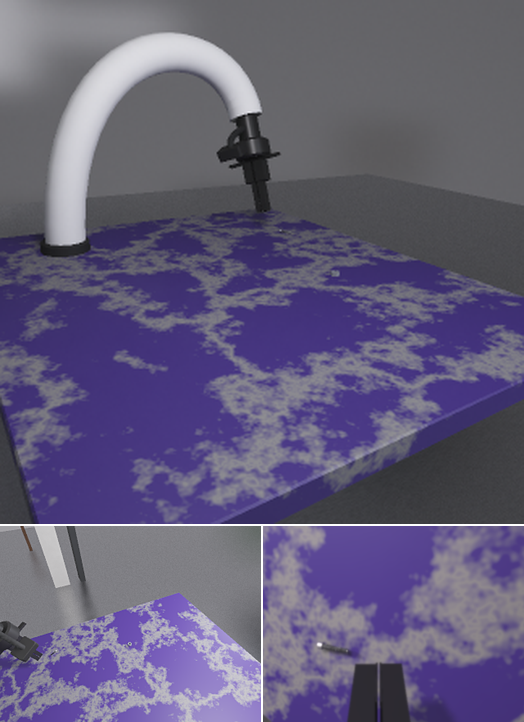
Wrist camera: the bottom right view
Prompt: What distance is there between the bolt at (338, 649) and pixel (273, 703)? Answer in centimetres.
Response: 10.1 cm

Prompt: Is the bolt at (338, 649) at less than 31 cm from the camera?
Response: yes

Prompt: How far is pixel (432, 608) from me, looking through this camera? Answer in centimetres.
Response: 16.9 cm

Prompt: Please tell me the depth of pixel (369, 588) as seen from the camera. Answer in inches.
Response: 6.9 in

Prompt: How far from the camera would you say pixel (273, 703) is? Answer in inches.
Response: 9.1 in

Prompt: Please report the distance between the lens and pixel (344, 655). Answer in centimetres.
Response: 19.7 cm

